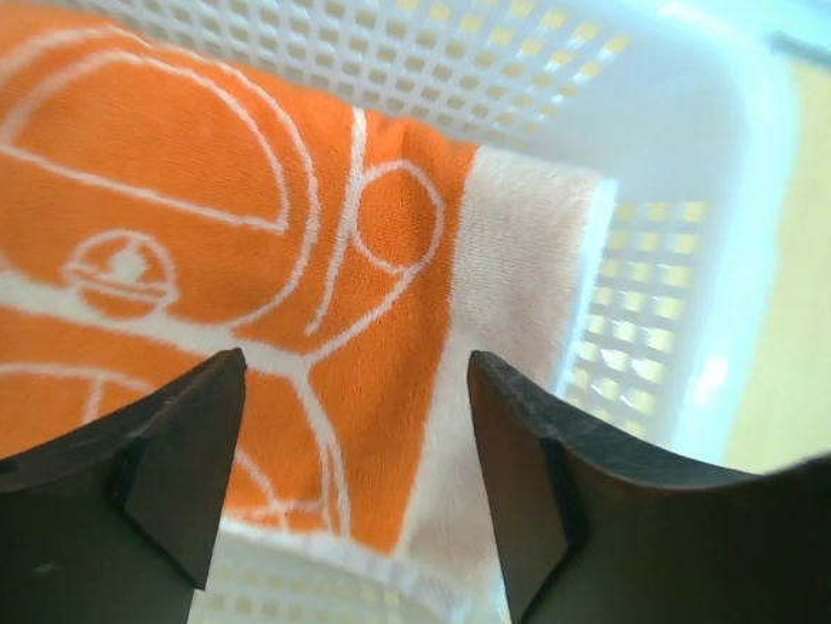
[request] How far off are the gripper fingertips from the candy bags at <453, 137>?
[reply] candy bags not found
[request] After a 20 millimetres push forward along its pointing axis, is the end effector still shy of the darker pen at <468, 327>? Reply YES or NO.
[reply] no darker pen in this image
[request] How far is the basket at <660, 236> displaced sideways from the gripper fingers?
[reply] right: 97 millimetres
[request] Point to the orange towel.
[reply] <204, 279>
